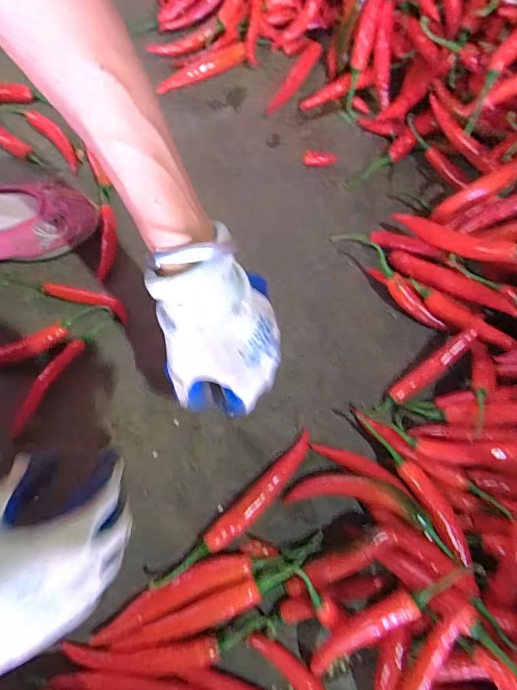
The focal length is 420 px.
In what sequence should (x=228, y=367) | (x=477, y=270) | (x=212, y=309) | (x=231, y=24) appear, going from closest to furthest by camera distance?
(x=212, y=309)
(x=228, y=367)
(x=477, y=270)
(x=231, y=24)

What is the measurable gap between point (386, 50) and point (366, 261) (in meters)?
0.269

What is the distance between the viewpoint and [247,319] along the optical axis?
0.281 meters

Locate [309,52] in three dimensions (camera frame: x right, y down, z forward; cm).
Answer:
(7.1, -40.5, 58.1)

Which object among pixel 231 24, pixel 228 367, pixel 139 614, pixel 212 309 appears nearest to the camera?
pixel 212 309

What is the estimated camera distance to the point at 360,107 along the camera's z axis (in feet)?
1.827

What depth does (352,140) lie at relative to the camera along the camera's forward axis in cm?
54.0

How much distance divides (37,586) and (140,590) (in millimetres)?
170

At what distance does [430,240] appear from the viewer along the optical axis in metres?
0.450

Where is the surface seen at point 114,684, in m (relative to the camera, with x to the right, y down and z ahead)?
(-0.114, 0.269, 0.332)

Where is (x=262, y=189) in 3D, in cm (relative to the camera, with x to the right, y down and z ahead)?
(0.4, -19.3, 52.1)

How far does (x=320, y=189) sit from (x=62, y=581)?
46.9 centimetres

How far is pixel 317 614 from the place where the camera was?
33.1cm

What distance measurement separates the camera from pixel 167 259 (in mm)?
237

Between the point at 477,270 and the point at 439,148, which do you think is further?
the point at 439,148

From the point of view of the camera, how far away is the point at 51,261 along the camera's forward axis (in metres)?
0.493

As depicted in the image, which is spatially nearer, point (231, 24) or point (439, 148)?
point (439, 148)

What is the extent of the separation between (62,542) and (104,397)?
212 mm

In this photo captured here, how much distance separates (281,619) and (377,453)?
6.50 inches

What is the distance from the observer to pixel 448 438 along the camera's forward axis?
0.379m

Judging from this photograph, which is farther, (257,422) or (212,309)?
(257,422)

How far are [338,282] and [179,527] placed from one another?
30.0 cm

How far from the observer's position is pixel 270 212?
511 millimetres
